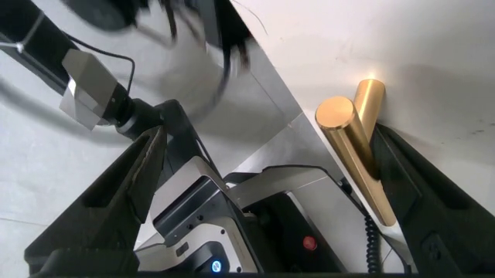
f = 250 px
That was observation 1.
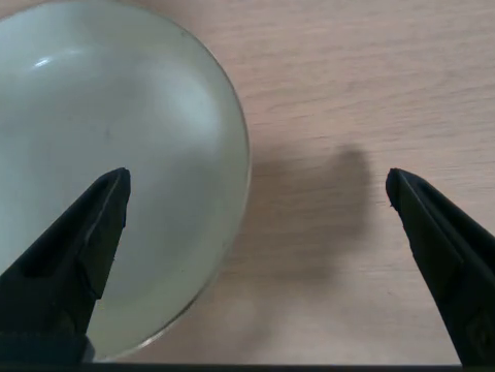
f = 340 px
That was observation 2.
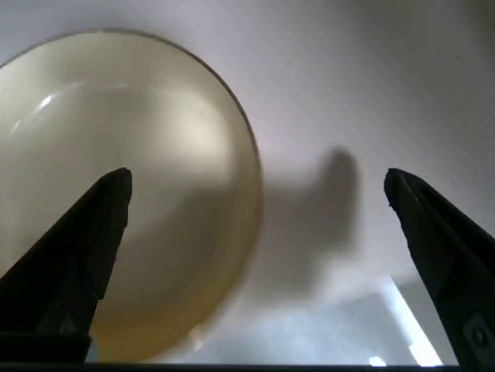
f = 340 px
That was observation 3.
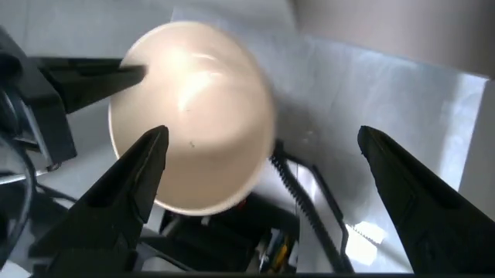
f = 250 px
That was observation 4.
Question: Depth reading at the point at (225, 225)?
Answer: Around 57.5 cm.

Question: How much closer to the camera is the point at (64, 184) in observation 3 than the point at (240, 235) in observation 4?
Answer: 38.0 cm.

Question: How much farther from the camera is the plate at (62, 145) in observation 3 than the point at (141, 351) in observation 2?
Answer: 2.6 cm.

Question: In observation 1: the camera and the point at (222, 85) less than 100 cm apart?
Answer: Yes.

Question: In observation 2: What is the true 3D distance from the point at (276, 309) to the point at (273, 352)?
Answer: Around 1.8 cm.

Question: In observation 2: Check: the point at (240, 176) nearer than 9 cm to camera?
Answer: No.

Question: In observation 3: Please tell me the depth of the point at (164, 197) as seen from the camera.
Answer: Around 17.9 cm.

